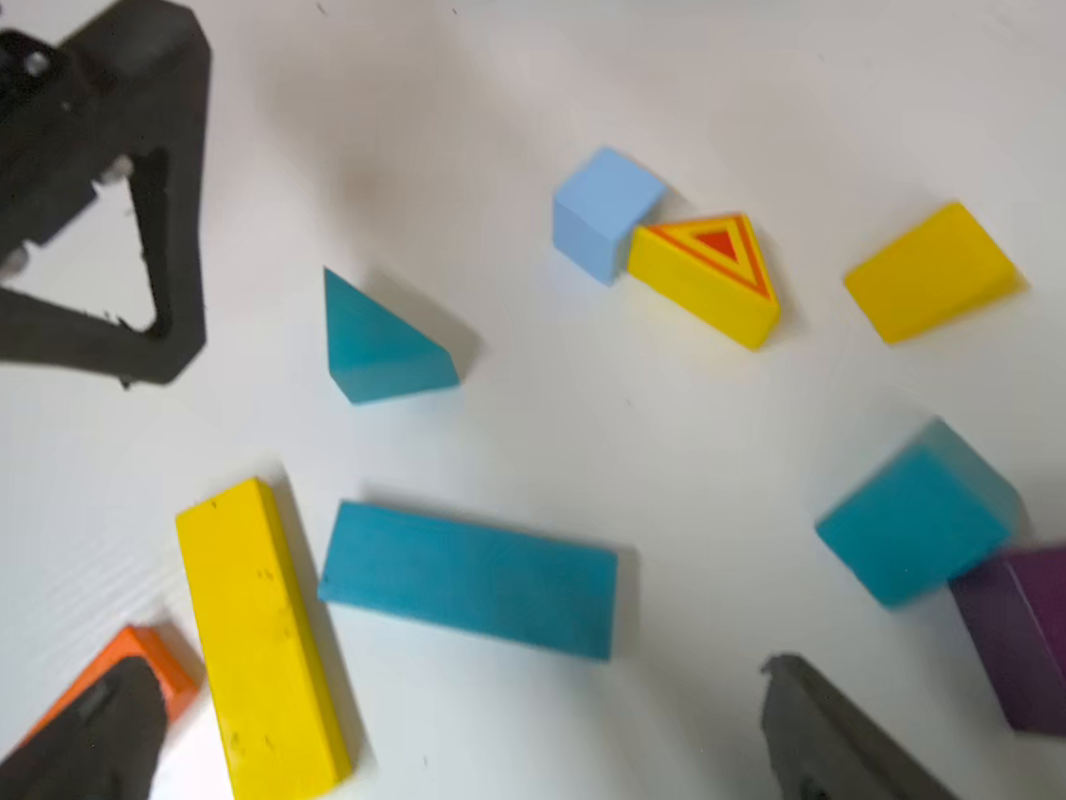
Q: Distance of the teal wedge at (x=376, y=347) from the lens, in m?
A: Roughly 0.225 m.
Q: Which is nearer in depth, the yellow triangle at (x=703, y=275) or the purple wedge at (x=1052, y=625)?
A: The purple wedge is nearer.
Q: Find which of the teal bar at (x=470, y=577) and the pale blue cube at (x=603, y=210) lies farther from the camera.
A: I think the pale blue cube.
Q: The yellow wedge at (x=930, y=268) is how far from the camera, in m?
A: It's 0.219 m away.
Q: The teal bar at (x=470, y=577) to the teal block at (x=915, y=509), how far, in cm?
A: Best guess: 13.1 cm.
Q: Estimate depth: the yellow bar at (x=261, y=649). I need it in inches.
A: The depth is 7.7 in.
